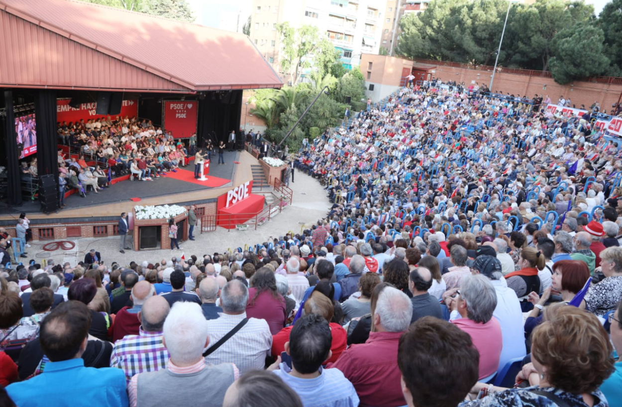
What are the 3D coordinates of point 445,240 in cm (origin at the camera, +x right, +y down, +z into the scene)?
(266, 73, 835)

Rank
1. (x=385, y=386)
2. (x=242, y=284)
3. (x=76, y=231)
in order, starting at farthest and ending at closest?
(x=76, y=231) > (x=242, y=284) > (x=385, y=386)

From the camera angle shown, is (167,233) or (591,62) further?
(591,62)

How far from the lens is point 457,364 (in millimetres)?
2090

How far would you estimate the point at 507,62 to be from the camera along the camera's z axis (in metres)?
35.5

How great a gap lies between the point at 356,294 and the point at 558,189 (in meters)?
8.96

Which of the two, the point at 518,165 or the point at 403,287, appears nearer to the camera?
the point at 403,287

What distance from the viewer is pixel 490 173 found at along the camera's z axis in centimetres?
1550

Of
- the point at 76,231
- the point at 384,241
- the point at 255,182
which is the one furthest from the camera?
the point at 255,182

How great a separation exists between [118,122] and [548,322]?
2091 centimetres

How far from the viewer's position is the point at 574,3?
3106cm

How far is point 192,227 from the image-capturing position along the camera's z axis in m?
15.3

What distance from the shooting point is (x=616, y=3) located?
25.5 meters

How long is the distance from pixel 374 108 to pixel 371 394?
32.1 metres

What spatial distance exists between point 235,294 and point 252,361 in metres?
0.53

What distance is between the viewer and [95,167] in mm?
16125

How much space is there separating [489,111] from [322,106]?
1271 cm

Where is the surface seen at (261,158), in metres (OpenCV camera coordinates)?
(-2.73, -2.51, 23.58)

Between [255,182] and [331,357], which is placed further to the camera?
[255,182]

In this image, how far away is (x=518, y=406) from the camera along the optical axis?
6.32 ft

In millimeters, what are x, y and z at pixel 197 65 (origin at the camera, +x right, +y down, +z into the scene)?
(-4902, -5979, 18312)

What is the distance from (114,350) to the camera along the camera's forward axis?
309 cm

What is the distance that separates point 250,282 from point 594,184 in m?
9.95
